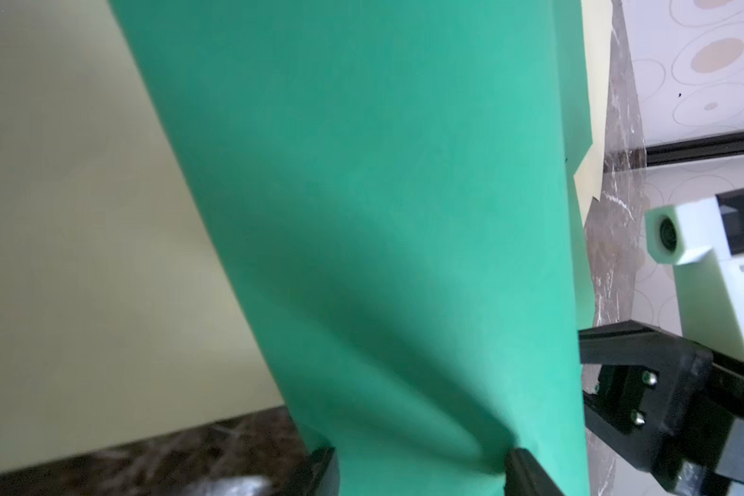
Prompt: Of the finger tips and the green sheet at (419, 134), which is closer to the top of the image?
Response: the green sheet at (419, 134)

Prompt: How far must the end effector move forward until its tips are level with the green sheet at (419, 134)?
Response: 2.4 centimetres

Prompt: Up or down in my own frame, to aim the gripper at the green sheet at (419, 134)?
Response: up

